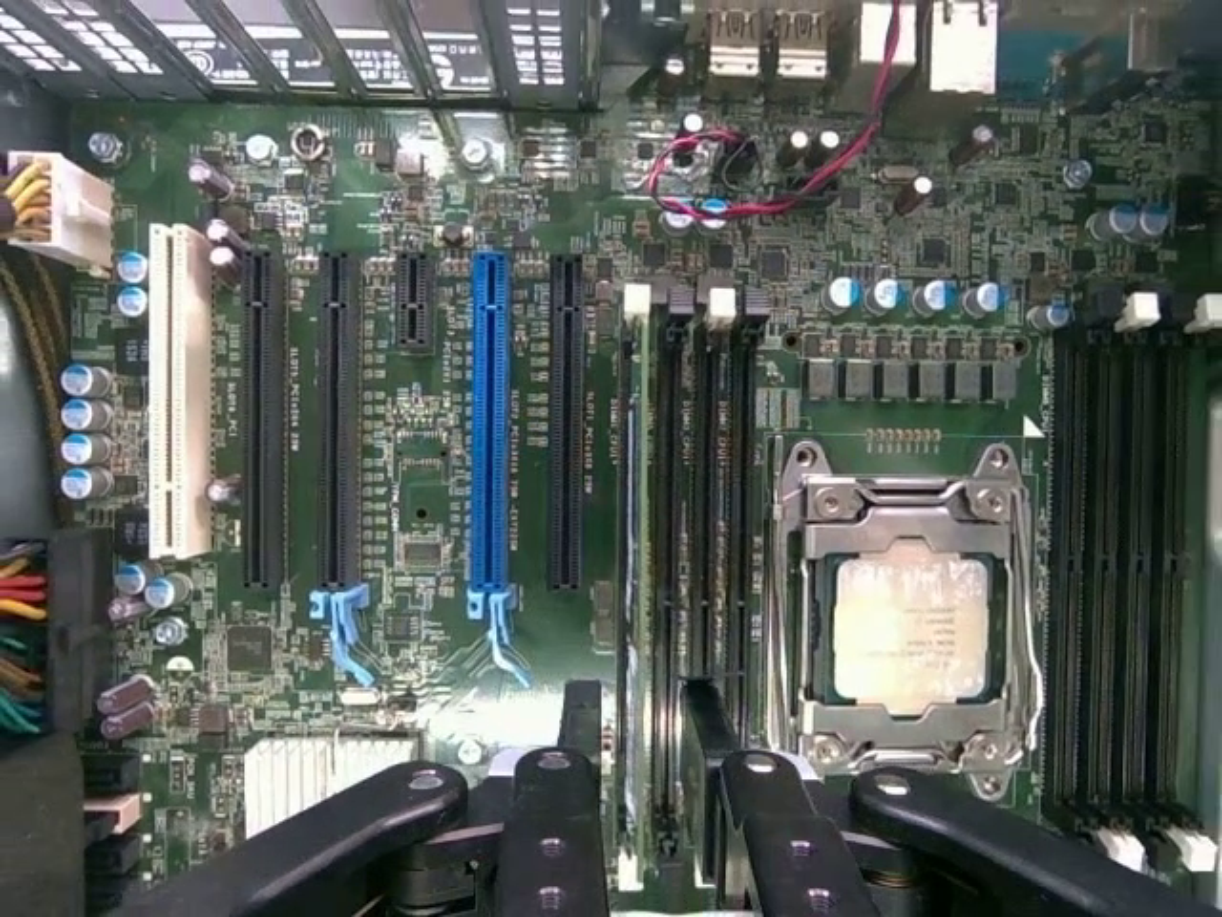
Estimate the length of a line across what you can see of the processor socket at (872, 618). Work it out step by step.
Physical size ~ 7.6 cm
Opposite edges: (766, 616), (1033, 621)
Apparent size = sqrt((1033 - 766)**2 + (621 - 616)**2) = 267 px
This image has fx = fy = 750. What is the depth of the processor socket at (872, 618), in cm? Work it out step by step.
Distance = focal length * physical size / apparent size = 750 * 7.6 / 267 = 21.3 cm
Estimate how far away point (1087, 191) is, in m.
0.21
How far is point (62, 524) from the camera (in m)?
0.20
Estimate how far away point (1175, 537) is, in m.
0.21
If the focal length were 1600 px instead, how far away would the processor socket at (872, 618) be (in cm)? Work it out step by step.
Distance = focal length * physical size / apparent size = 1600 * 7.6 / 267 = 45.5 cm
